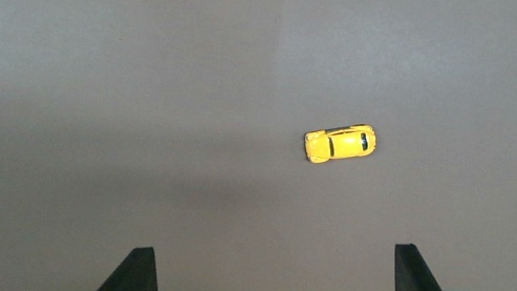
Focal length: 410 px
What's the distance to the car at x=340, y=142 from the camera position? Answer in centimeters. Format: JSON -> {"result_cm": 60.2}
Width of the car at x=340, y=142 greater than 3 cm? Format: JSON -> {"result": true}
